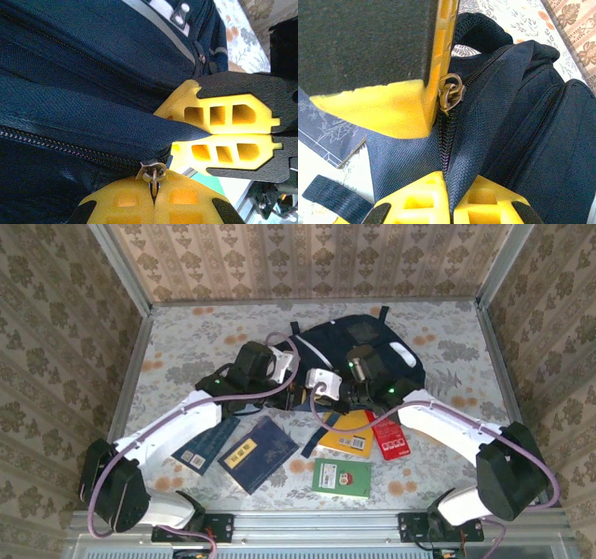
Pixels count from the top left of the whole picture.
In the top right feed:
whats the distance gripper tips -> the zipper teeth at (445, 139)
0.025 metres, roughly.
